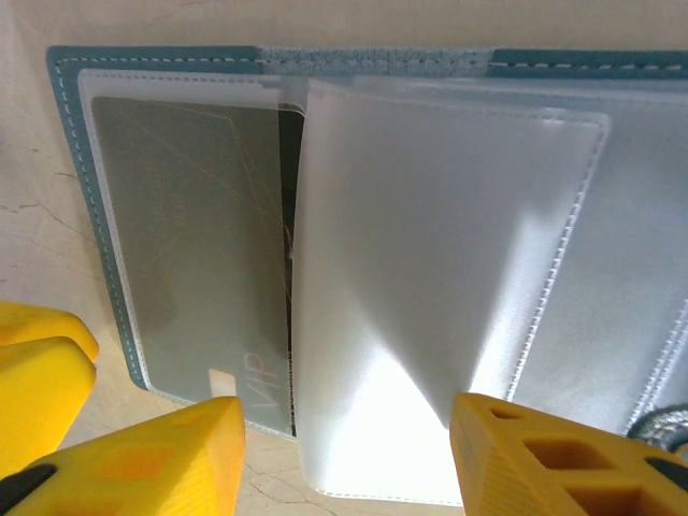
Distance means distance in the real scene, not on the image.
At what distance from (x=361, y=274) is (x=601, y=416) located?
59 mm

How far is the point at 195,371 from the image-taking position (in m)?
0.120

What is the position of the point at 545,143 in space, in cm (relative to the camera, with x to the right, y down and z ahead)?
(3.3, -1.9, 6.8)

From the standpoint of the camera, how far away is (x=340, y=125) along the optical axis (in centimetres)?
7.4

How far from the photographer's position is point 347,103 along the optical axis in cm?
7.2

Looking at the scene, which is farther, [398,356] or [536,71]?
[398,356]

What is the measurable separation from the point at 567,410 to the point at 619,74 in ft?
0.215

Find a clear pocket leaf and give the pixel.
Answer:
(430,247)

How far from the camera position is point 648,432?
85 mm

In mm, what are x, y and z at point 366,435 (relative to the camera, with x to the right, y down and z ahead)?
(7, 43, 103)

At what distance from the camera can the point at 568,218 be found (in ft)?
0.238

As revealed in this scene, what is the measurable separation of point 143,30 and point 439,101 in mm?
71

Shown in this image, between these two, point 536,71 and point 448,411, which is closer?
point 536,71

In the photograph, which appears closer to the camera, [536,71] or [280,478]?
[536,71]

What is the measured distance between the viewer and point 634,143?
66mm

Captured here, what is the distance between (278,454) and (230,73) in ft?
0.369

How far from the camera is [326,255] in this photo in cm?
8.5

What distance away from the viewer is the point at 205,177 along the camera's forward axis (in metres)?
0.091
